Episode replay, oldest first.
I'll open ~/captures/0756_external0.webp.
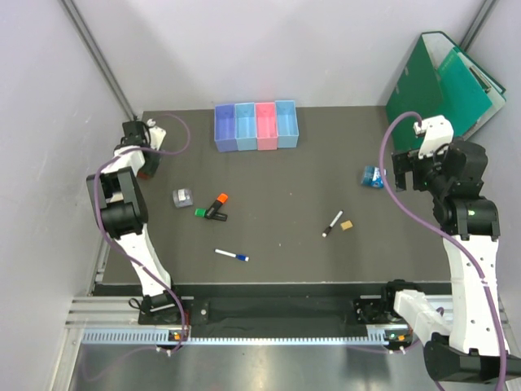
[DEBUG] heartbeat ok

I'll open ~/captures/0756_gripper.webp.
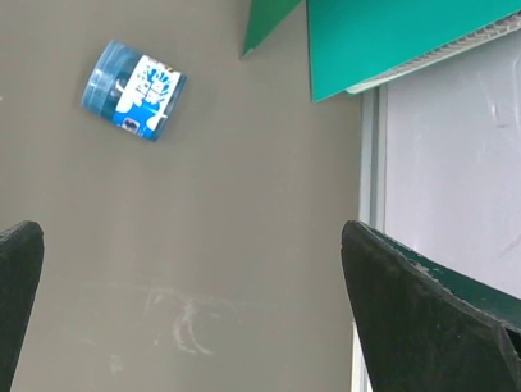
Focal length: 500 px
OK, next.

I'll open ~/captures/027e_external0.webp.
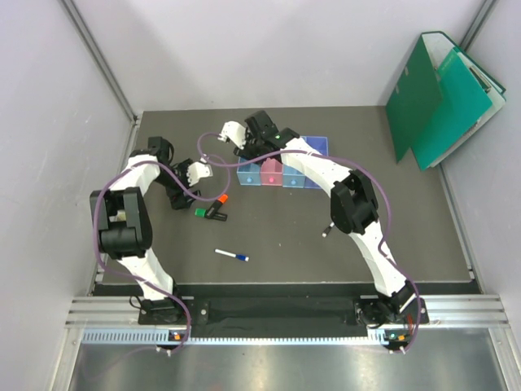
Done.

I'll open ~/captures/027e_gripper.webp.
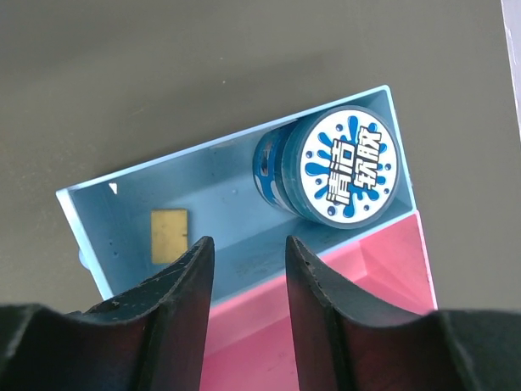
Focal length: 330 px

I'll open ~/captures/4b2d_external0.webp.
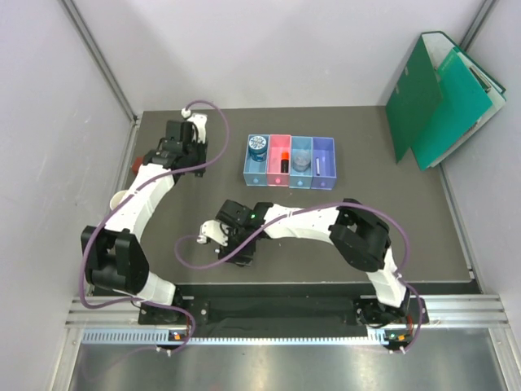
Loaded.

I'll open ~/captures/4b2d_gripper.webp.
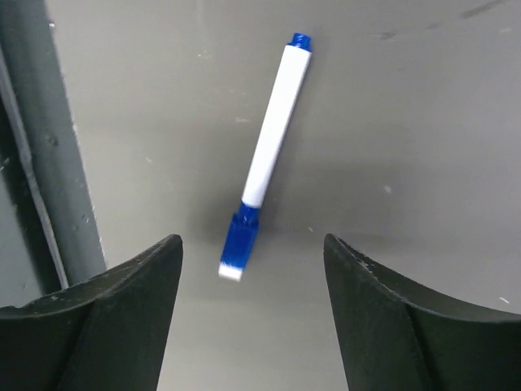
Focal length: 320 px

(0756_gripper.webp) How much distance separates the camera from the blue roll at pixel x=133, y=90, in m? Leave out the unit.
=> 0.391
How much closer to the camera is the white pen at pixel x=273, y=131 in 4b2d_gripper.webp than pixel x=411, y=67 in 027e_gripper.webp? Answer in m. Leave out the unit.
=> 0.132
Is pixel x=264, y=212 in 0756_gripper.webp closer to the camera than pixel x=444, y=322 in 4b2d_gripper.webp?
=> nope
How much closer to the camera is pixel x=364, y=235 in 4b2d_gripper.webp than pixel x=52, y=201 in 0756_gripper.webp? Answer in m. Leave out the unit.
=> 0.259
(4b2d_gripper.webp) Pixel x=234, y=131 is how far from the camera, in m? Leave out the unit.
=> 0.139
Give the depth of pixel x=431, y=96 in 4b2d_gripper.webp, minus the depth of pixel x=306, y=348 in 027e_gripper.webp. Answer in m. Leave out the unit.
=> 0.038
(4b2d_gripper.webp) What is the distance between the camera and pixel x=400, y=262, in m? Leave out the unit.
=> 0.158
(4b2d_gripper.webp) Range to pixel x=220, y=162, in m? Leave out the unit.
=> 0.144
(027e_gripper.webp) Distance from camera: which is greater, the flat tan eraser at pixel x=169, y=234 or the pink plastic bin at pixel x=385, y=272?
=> pink plastic bin
